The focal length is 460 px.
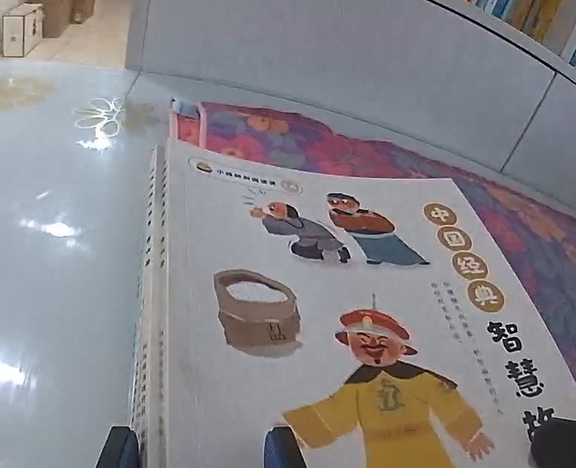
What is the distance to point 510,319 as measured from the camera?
7.40 inches

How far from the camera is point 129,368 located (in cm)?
20.0

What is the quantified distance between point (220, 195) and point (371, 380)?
10.1 centimetres

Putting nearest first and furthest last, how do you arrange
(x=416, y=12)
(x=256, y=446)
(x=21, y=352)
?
(x=256, y=446)
(x=21, y=352)
(x=416, y=12)

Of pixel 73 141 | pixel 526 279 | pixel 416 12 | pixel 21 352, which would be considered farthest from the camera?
pixel 416 12

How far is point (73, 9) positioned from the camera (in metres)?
2.64

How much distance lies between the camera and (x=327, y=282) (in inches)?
7.07

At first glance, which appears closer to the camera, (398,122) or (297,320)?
(297,320)

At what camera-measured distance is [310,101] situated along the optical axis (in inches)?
20.51

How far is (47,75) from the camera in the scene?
42.4cm

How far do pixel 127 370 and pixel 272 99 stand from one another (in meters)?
0.37

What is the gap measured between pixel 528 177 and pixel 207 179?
0.57 metres

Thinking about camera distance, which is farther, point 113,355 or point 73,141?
point 73,141

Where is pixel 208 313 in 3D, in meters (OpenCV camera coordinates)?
(-0.026, 0.026, 0.148)

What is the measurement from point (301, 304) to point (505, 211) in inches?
15.42

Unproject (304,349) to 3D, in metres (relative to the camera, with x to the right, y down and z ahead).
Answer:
(0.006, 0.039, 0.152)

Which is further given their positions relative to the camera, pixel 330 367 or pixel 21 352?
pixel 21 352

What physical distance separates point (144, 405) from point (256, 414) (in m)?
0.03

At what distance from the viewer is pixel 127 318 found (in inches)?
8.76

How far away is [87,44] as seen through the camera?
2.47 metres

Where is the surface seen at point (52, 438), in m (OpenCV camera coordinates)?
(-0.099, 0.086, 0.161)

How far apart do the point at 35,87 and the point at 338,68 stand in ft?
1.06

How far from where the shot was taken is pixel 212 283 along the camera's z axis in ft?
0.52
